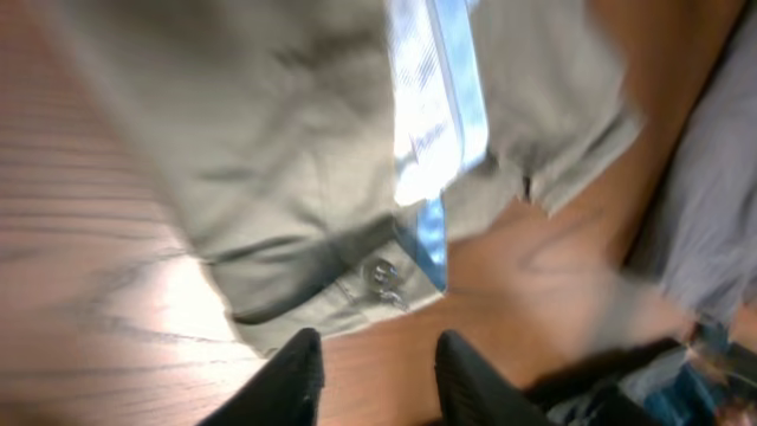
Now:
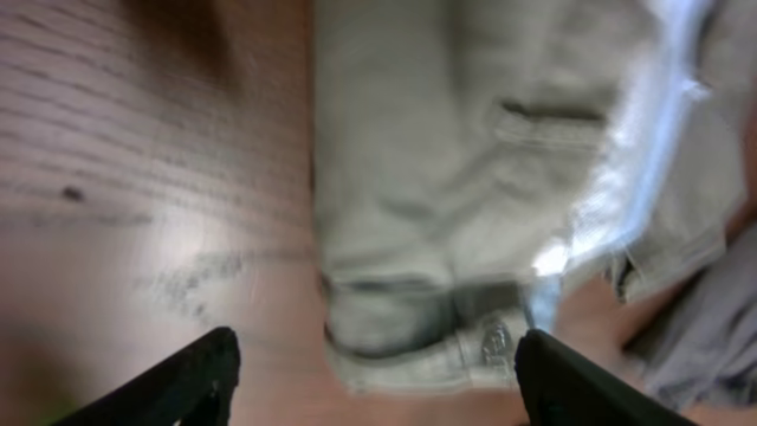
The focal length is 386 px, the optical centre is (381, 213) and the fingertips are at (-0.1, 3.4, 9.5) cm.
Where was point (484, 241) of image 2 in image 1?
[321, 185]
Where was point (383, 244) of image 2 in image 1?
[222, 211]
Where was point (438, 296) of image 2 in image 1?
[310, 247]
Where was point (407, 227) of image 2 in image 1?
[235, 190]
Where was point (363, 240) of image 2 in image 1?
[204, 213]
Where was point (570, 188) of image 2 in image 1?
[377, 113]
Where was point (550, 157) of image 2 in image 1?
[345, 91]
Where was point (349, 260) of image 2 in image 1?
[206, 236]
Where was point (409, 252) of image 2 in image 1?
[251, 216]
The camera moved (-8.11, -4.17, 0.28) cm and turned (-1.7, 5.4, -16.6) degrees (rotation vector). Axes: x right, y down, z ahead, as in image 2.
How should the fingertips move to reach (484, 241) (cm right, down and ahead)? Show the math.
Same point in image 1: (321, 185)
Lens distortion: small
Without the rotation = (321, 185) rotated by (1.7, -5.4, 16.6) degrees = (296, 151)
Disparity in x = 296 - 484 = -188 px
Pixels from centre = 296 - 381 = -85 px
Depth = (focal length × move right - pixels from centre × move ahead) / disparity = (386 × (-8.11) - (-85) × 0.28) / (-188) = (-3130.46 - (-23.8)) / (-188) = -3106.66 / (-188) = 16.5 cm
Right of the camera = (x - centre x) × depth / focal length = (484 - 381) × 16.5 / 386 = 4.4 cm
Down from the camera = (y - centre y) × depth / focal length = (241 - 213) × 16.5 / 386 = 1.2 cm
Offset = (right, down, depth) - fingertips = (4.4, 1.2, 16.5) - (-0.1, 3.4, 9.5) = (4.5, -2.2, 7.0) cm
Between the fingers? no
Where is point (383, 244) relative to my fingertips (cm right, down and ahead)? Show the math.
Same point in image 1: (222, 211)
Lens distortion: small
Without the rotation = (222, 211) rotated by (1.7, -5.4, 16.6) degrees = (187, 146)
Disparity in x = 187 - 383 = -196 px
Pixels from centre = 187 - 381 = -194 px
Depth = (focal length × move right - pixels from centre × move ahead) / disparity = (386 × (-8.11) - (-194) × 0.28) / (-196) = (-3130.46 - (-54.32)) / (-196) = -3076.14 / (-196) = 15.7 cm
Right of the camera = (x - centre x) × depth / focal length = (383 - 381) × 15.7 / 386 = 0.1 cm
Down from the camera = (y - centre y) × depth / focal length = (244 - 213) × 15.7 / 386 = 1.3 cm
Offset = (right, down, depth) - fingertips = (0.1, 1.3, 15.7) - (-0.1, 3.4, 9.5) = (0.2, -2.1, 6.2) cm
Between the fingers? no
